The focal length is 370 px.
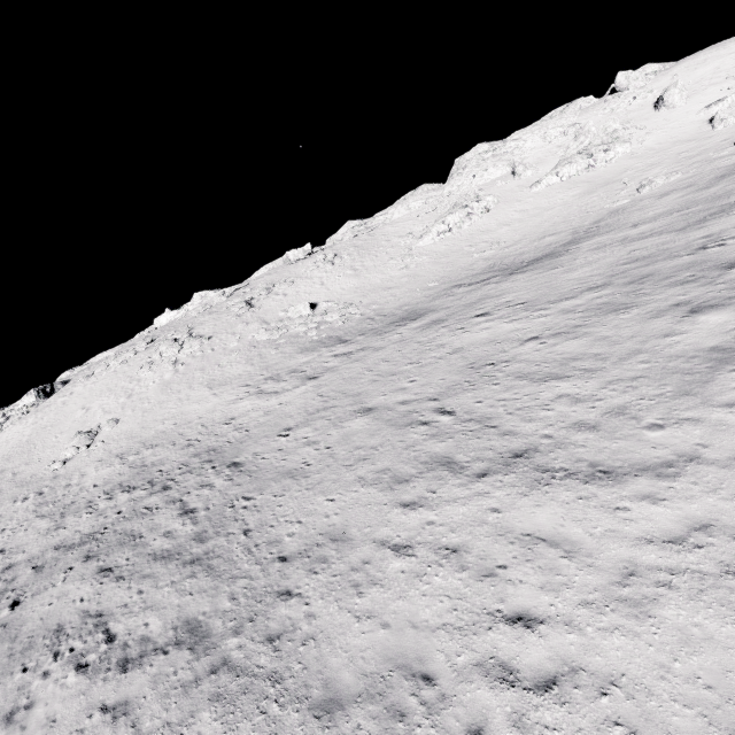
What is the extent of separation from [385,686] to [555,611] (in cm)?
360

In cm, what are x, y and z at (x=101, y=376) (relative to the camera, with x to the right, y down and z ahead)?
(-3011, 98, 4162)

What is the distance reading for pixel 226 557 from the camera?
11547 mm

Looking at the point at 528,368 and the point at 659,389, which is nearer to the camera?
the point at 659,389

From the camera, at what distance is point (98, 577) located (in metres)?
13.0

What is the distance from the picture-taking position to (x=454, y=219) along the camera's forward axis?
149ft

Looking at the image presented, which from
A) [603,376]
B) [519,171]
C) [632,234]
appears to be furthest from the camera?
[519,171]

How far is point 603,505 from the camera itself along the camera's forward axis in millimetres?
8797

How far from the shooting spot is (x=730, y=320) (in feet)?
41.3

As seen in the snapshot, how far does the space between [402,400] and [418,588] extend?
894 centimetres

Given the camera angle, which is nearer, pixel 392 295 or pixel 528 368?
pixel 528 368

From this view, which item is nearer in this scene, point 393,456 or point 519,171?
point 393,456

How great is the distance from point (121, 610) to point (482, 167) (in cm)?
6540

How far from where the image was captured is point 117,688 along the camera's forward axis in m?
8.77

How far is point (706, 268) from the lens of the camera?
16.2 metres

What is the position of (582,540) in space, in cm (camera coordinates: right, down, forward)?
(483, 388, 824)

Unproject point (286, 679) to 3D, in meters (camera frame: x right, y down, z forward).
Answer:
(-1.70, 6.56, 7.73)

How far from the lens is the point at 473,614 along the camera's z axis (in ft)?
25.2

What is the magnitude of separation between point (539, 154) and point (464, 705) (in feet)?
212

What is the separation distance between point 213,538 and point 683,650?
12.5m

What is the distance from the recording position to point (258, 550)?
447 inches

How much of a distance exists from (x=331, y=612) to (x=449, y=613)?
2.83 metres

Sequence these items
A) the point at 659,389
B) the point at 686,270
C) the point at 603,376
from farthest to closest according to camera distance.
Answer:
the point at 686,270 > the point at 603,376 > the point at 659,389
